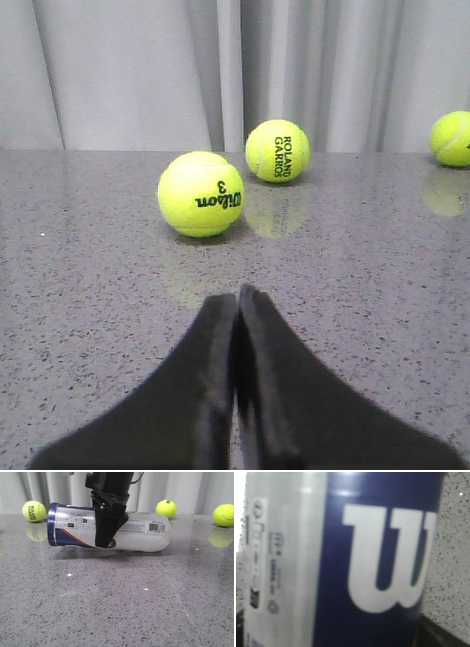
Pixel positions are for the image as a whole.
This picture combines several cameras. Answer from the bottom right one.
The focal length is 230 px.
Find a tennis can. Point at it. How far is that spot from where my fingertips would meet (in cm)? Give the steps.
Where the fingertips would meet: pixel (331, 622), depth ≈ 11.7 cm
Tennis can: pixel (339, 569), depth ≈ 6.6 cm
Forward = object depth - fingertip depth = 6.6 - 11.7 = -5.1 cm
Right of the fingertips ≈ 0.2 cm
Down from the fingertips ≈ -2.9 cm
Total distance = √(forward² + right² + down²) = √((-5.1)² + 0.2² + (-2.9)²) = 5.9 cm
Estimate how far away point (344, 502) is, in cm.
6.3
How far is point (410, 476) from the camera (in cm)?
6.5
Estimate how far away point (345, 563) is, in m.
0.066
